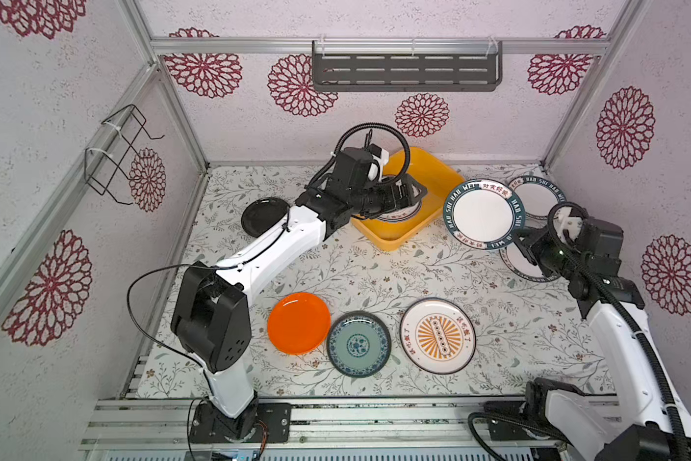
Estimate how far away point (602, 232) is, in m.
0.589
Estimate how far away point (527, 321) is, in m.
0.900
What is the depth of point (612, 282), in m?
0.564
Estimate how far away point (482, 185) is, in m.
0.875
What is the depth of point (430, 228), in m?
1.085
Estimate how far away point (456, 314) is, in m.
0.896
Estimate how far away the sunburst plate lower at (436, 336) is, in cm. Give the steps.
Physical size ≈ 17.1 cm
Edge pixels: (436, 298), (436, 373)
Size in pixels = 373 − 298 = 75 px
Focal length ≈ 360 px
Distance = focal length × physical size ÷ size in pixels = 360 × 17.1 ÷ 75 = 82.1 cm
